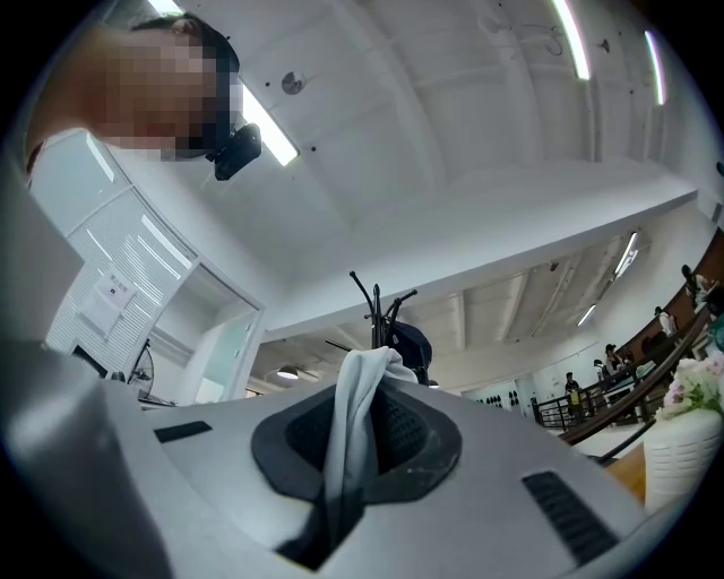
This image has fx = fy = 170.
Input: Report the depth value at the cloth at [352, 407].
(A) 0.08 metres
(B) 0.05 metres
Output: (A) 0.08 metres
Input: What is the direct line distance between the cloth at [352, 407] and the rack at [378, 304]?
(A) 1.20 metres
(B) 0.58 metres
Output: (B) 0.58 metres
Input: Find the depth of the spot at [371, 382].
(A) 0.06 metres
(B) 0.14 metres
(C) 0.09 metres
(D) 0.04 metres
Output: (C) 0.09 metres
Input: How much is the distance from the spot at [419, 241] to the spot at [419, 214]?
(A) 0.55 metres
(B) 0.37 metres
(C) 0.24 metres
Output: (A) 0.55 metres
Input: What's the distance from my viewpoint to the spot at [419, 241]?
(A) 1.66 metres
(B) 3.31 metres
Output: (A) 1.66 metres
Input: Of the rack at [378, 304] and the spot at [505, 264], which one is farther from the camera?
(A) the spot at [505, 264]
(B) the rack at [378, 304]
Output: (A) the spot at [505, 264]
